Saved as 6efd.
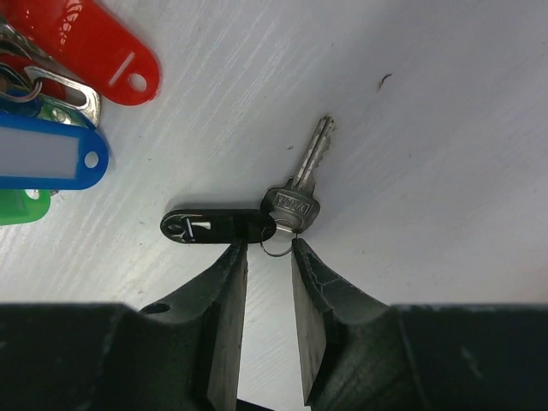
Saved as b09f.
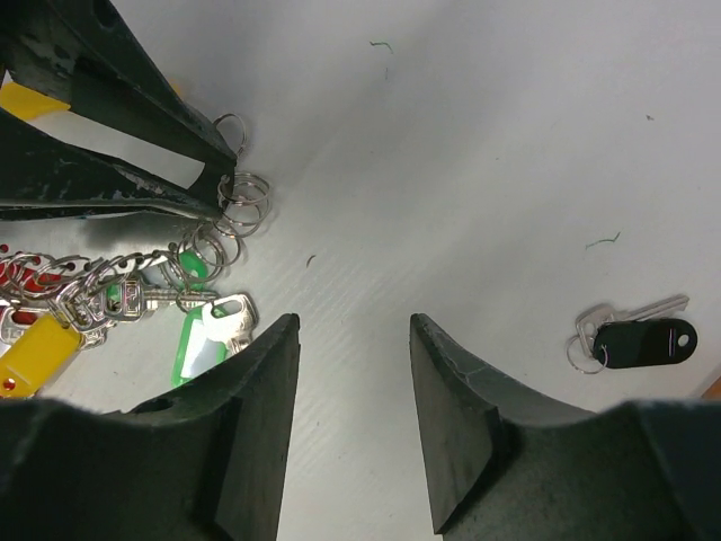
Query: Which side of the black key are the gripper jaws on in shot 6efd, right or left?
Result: right
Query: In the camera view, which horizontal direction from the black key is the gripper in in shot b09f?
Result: left
